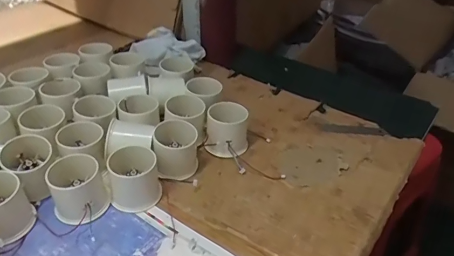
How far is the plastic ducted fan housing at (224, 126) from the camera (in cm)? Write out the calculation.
Opposite edges: (226, 101), (226, 158)
Actual size ≈ 7.1 cm
Apparent size = 158 − 101 = 57 px
Focal length ≈ 390 px
Distance = focal length × actual size / apparent size = 390 × 7.1 / 57 = 48.6 cm
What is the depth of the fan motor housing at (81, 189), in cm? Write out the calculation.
Opposite edges: (68, 155), (88, 222)
Actual size ≈ 7.2 cm
Apparent size = √((88 − 68)² + (222 − 155)²) = 70 px
Distance = focal length × actual size / apparent size = 390 × 7.2 / 70 = 40.1 cm
